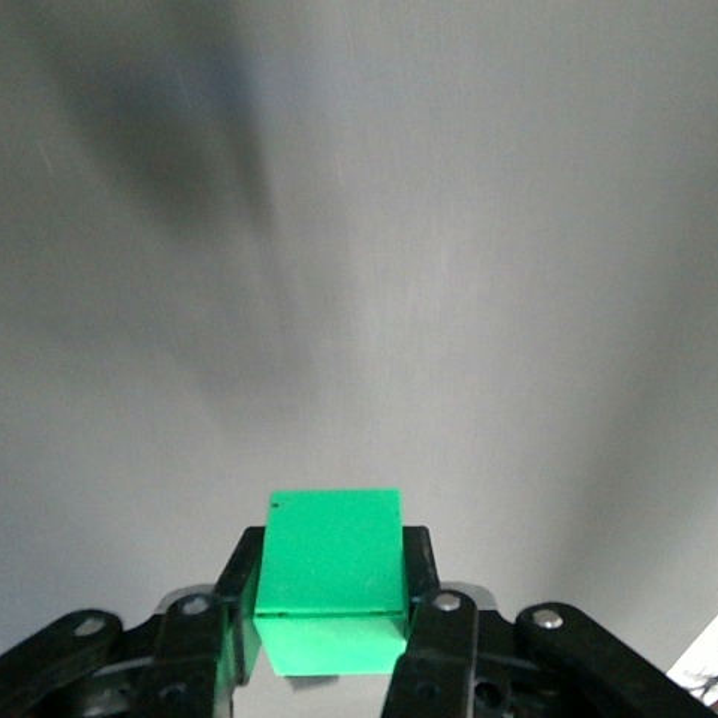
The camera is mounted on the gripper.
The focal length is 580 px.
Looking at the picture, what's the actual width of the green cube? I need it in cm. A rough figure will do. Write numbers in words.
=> three centimetres
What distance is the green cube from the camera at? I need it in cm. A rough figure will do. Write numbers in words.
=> thirteen centimetres
